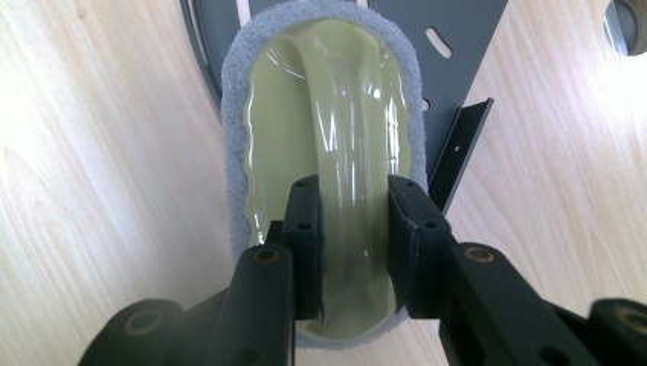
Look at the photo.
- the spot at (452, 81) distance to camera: 23.8 cm.
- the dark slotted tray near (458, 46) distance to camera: 23.7 cm.
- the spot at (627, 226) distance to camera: 26.6 cm.
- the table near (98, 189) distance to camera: 21.8 cm.
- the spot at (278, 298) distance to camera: 5.9 cm.
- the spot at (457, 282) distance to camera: 6.8 cm.
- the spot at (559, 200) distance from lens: 25.8 cm.
